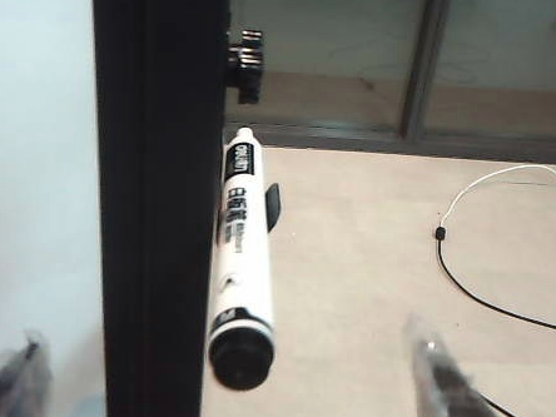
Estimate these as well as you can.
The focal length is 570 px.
Tool tip moves 5 cm along its heading. Still short of the black knob located at 244,56 afterwards? True or false?
true
Do the fingers need to come up or go down in the wrist cam's view to aim at the black knob located at 244,56?
up
